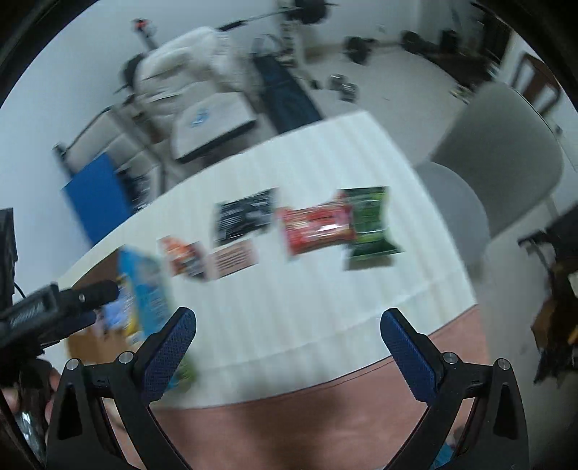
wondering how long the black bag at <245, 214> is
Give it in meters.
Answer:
0.123 m or so.
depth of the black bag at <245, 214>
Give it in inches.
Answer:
It's about 15.8 in away.
